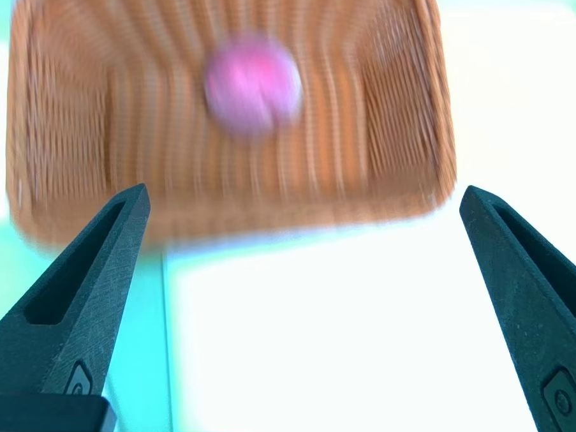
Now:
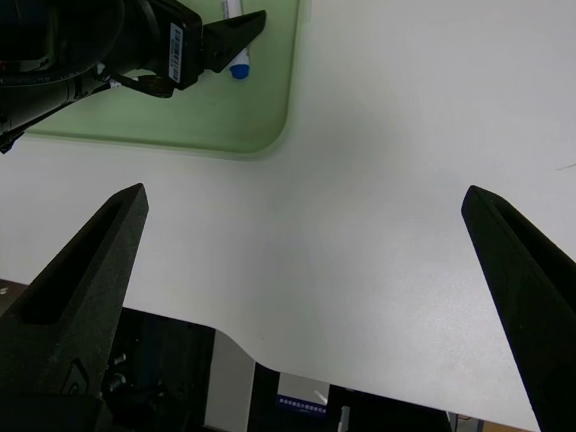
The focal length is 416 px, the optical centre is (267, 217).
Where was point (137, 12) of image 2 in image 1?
out of view
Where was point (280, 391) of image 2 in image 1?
out of view
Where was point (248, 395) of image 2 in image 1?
out of view
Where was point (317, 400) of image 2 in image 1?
out of view
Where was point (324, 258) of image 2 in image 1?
out of view
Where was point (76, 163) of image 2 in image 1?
out of view
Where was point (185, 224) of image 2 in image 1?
out of view
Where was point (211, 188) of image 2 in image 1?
out of view
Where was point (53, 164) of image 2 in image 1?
out of view
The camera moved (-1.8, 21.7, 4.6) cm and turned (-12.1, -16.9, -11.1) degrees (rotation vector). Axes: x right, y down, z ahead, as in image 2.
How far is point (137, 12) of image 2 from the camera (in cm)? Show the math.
In image 1: out of view, so can't triangulate
Depth by eye ~ 24.9 cm
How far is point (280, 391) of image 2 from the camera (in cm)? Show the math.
In image 1: out of view, so can't triangulate
Depth by eye ~ 45.1 cm
